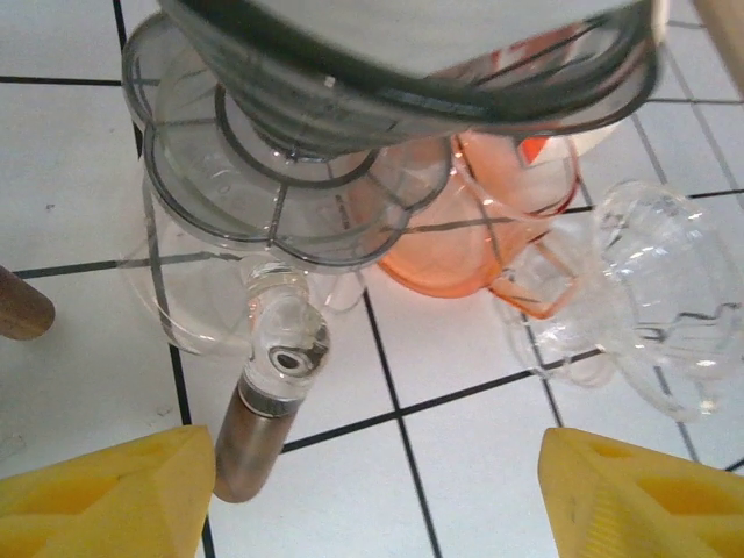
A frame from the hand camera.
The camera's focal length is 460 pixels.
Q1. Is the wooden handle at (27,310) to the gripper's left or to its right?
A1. left

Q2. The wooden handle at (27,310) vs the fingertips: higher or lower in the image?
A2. higher

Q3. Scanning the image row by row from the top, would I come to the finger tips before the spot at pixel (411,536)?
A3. yes

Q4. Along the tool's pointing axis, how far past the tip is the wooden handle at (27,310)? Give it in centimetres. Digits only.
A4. 7.0

